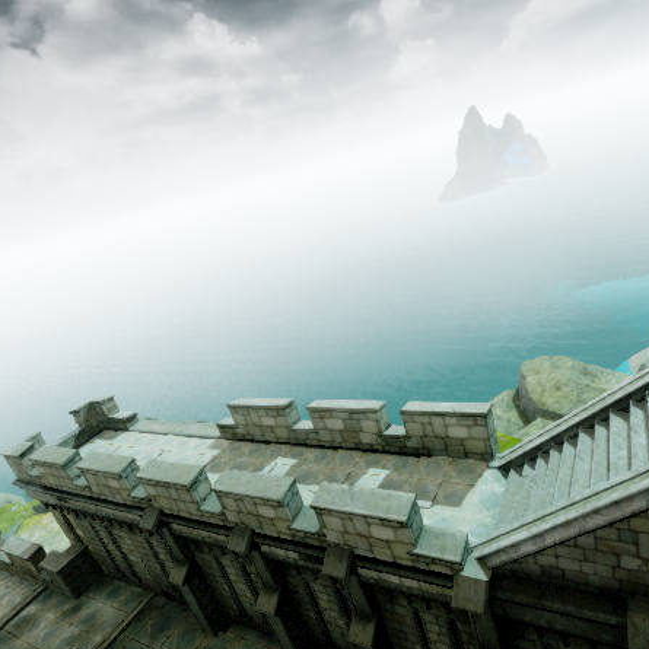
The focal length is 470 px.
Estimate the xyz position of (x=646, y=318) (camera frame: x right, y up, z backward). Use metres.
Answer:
(46.69, 0.80, -63.78)

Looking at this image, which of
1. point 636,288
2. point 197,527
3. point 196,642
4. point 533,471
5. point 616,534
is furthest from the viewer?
point 636,288

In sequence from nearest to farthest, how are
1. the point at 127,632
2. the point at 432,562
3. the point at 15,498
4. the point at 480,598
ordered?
the point at 480,598, the point at 432,562, the point at 127,632, the point at 15,498

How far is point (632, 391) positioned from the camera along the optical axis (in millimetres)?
8462

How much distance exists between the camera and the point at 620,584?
22.7 ft

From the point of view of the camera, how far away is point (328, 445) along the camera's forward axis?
13.9 m

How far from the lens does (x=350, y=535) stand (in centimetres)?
955

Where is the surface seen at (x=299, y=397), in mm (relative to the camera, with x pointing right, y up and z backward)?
(-3743, -12320, -78346)

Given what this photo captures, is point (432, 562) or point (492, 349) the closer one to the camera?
point (432, 562)

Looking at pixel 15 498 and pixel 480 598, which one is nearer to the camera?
pixel 480 598

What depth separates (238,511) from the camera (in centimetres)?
1138

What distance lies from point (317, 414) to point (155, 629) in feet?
30.9

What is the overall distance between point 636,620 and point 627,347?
218 ft

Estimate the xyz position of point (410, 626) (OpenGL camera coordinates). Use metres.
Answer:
(1.99, -6.85, -10.24)

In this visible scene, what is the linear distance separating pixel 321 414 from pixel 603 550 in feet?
26.3

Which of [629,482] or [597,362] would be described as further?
[597,362]

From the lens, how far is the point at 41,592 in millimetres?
19097

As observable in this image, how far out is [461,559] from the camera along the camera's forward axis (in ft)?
27.1

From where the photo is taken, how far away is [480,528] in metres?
9.31

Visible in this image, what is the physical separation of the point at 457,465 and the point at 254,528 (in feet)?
17.1

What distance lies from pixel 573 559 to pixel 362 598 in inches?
196

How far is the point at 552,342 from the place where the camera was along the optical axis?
70680 millimetres

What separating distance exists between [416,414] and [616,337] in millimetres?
66652
